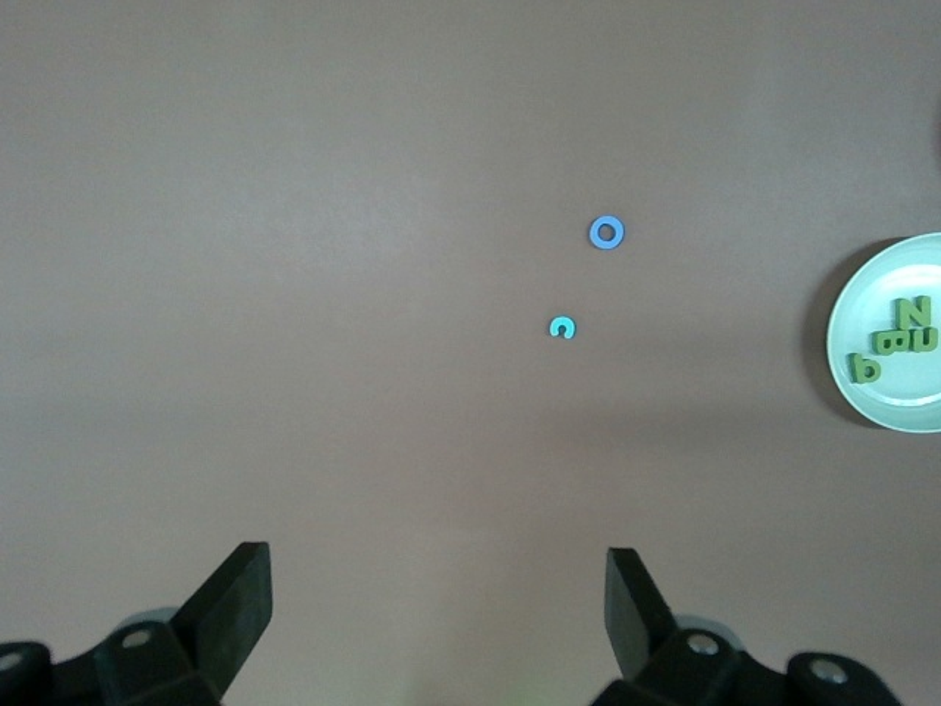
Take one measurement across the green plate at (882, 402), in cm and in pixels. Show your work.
True size ≈ 17.6 cm
Edge pixels: (883, 249), (883, 425)
Apparent size = 425 - 249 = 176 px
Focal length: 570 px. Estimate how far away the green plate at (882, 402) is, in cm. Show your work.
Distance from the camera = focal length × true size / apparent size = 570 × 17.6 / 176 = 57.0 cm
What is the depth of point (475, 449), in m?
0.62
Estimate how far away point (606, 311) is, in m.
0.59
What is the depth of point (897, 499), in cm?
60.8
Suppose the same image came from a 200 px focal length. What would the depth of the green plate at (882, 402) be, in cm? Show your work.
Distance from the camera = focal length × true size / apparent size = 200 × 17.6 / 176 = 20.0 cm
